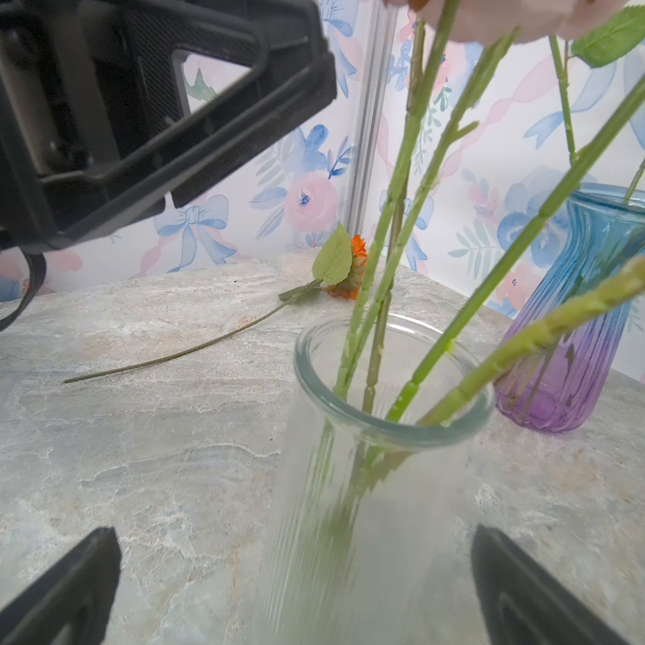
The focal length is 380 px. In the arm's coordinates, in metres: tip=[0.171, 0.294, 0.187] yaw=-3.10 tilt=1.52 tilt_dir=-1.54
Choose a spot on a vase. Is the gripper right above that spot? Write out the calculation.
Vase: pixel (549, 389)
Where the gripper would land: below the image
Error right in the image ≈ 0.275 m
Error up in the image ≈ 0.247 m
Image right, in the arm's axes = (cos(yaw), sin(yaw)) = (cos(-3.10), sin(-3.10)) = (-0.999, -0.042)
Image up, in the arm's axes = (-sin(yaw), cos(yaw)) = (0.042, -0.999)
Move = error right * image right + error up * image up = 0.275 * (-0.999, -0.042) + 0.247 * (0.042, -0.999) = (-0.264, -0.258) m
Target = tip + move = (0.171, 0.294) + (-0.264, -0.258) = (-0.093, 0.036) m
Distance to move = sqrt((-0.264)^2 + (-0.258)^2) = 0.369 m
Lined up (within 0.02 m)? 0.369 >= 0.02, so no
